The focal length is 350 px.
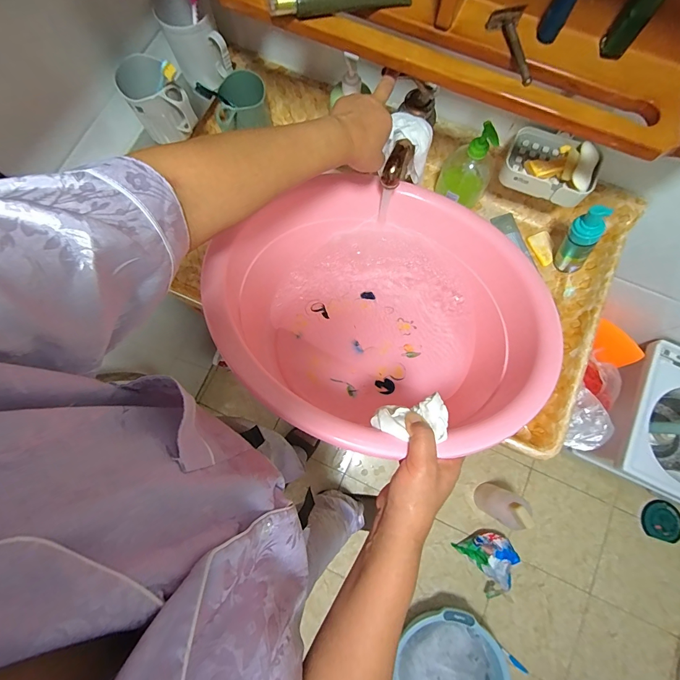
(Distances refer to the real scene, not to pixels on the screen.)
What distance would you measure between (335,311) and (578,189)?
0.424 meters

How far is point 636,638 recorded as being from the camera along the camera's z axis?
1.246m

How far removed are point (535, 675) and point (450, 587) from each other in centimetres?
40.2

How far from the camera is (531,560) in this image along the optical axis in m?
1.308

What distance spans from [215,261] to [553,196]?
0.526m

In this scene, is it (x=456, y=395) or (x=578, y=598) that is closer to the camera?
(x=456, y=395)

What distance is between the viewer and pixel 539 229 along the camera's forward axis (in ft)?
2.200

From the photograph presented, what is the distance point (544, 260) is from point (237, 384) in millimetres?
1166

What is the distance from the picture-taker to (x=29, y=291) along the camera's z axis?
194 mm

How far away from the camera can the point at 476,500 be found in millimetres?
1337

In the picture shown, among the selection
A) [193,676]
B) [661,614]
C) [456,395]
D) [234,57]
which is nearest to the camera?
[193,676]

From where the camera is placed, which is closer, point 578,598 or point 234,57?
point 234,57

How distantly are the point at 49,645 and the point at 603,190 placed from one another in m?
0.836

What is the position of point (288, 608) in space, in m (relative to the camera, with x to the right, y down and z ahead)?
(-0.040, 0.209, 0.271)

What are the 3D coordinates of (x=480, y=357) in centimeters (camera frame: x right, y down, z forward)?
(24.1, 3.0, 59.8)

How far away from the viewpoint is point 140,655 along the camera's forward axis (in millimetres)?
156

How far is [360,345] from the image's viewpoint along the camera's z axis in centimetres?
61.4

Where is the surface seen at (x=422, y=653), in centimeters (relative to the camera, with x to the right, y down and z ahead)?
(27.8, 105.4, 117.3)

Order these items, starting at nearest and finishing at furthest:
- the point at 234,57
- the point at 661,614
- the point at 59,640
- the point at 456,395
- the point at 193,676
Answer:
the point at 59,640
the point at 193,676
the point at 456,395
the point at 234,57
the point at 661,614

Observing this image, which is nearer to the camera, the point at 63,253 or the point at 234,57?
the point at 63,253

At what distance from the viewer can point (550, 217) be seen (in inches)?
26.15

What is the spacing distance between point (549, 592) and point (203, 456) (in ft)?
5.229

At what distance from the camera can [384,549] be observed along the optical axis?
303mm
